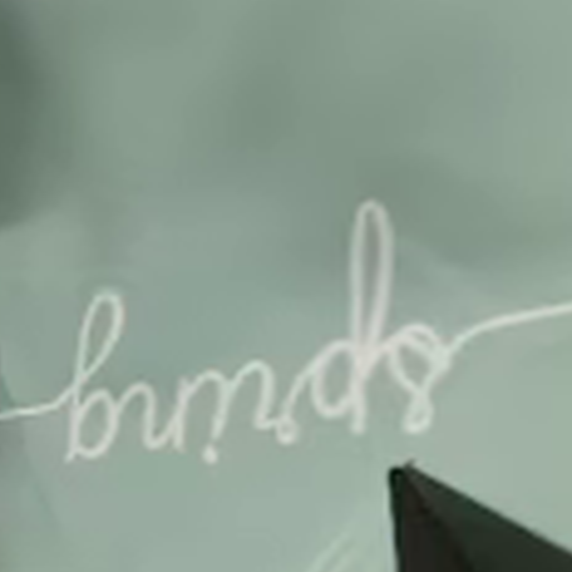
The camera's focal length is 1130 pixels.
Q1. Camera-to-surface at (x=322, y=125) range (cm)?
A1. The z-distance from the camera to the surface at (x=322, y=125) is 22.8 centimeters.

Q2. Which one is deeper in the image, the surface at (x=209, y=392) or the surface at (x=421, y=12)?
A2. Comparing how far the surface at (x=421, y=12) and the surface at (x=209, y=392) are from the camera, the farther is the surface at (x=209, y=392).

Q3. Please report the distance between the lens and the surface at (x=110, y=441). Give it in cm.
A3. In this image, the depth of the surface at (x=110, y=441) is roughly 27.2 centimeters.

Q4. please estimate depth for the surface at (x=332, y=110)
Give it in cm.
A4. The estimated depth of the surface at (x=332, y=110) from the camera is 22.6 centimeters.

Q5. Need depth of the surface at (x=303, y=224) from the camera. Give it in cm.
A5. Seen from the camera, the surface at (x=303, y=224) lies at a depth of 23.6 centimeters.

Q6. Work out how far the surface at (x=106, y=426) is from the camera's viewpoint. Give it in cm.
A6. The surface at (x=106, y=426) has a depth from the camera of 27.2 centimeters.

